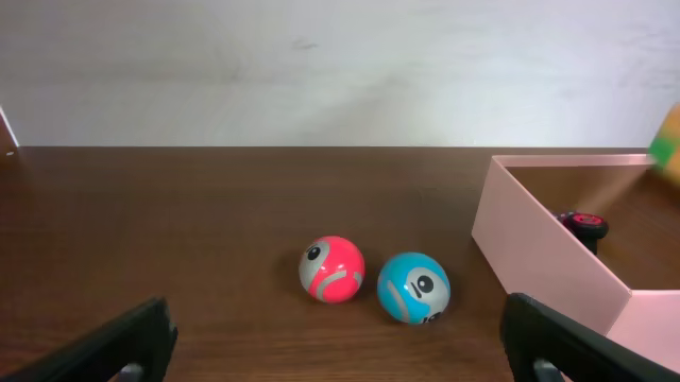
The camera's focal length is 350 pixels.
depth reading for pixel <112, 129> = 59.9 centimeters.
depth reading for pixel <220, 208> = 44.5 centimeters.
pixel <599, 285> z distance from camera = 21.8 centimeters.
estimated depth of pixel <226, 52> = 54.3 centimeters.
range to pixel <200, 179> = 50.9 centimeters.
